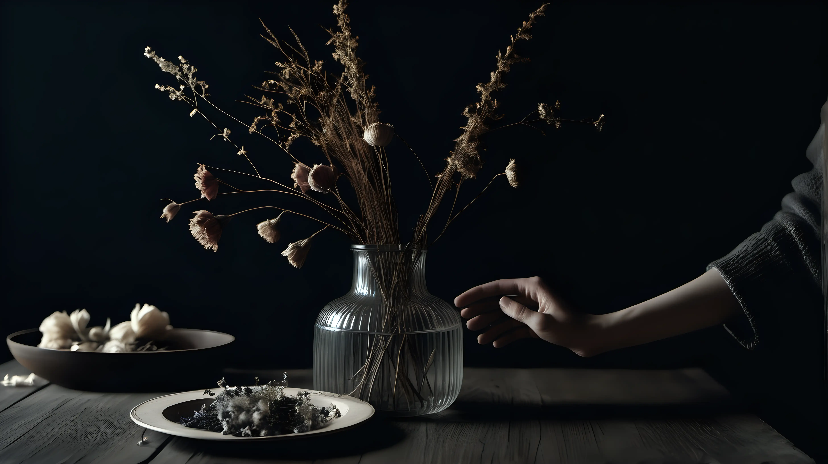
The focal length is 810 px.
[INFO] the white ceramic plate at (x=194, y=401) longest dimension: 26.7 cm
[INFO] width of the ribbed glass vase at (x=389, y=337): 17.5 cm
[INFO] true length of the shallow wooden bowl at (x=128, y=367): 25.6 cm
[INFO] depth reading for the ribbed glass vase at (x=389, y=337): 94.4 cm
